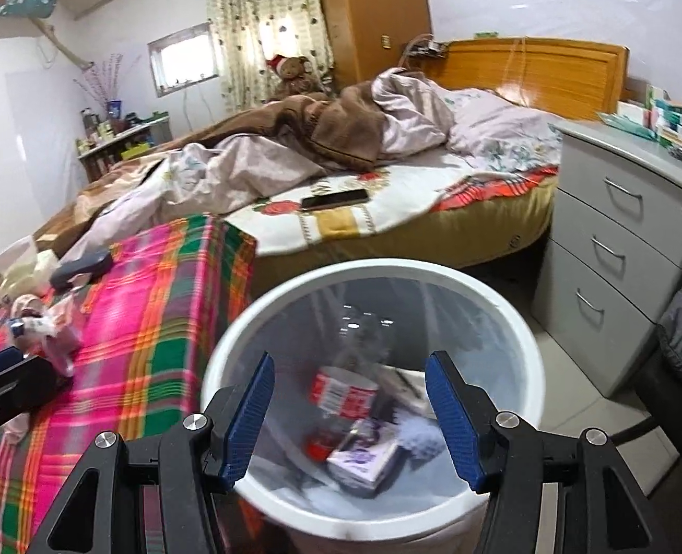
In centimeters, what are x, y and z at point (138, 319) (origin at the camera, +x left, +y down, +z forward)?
(21.7, 4.5, 29.4)

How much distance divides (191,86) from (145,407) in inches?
107.74

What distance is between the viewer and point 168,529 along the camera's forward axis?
0.130 ft

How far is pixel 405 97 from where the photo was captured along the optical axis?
859 millimetres

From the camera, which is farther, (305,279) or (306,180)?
(306,180)

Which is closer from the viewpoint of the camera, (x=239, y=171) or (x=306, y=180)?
(x=239, y=171)

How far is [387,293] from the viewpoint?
0.306 meters

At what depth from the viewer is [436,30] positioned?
1.496 meters

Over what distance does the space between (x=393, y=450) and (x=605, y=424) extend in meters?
0.656

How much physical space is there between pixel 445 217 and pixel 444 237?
42mm

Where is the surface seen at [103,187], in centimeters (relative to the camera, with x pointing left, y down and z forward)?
(102.4, -38.9, 107.5)

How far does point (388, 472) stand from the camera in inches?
10.01

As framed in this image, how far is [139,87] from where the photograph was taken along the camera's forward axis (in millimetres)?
1941

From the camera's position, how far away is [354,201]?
704mm

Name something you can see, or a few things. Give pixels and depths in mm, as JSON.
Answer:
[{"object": "white bin", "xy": [521, 329], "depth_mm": 205}, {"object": "red-labelled bottle", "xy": [347, 395], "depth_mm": 266}]

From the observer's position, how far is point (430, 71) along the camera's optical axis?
5.236 feet

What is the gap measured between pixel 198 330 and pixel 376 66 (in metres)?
1.936

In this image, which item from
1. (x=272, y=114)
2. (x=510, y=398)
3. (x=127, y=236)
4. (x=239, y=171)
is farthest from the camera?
(x=272, y=114)
